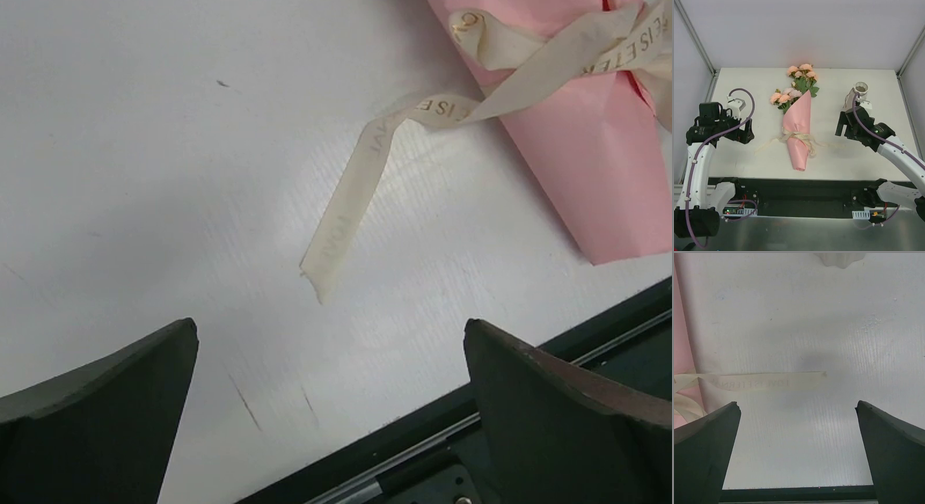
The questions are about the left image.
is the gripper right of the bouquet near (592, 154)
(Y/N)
N
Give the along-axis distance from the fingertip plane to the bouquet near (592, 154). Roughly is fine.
16cm along the approach axis.
